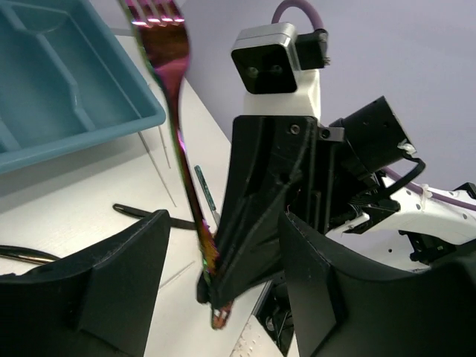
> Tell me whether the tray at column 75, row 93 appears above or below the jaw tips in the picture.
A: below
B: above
B
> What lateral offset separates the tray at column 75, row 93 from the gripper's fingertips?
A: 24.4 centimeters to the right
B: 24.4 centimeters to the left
B
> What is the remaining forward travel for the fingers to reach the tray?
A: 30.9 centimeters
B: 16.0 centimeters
A
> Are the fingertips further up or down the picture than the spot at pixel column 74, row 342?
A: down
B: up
B
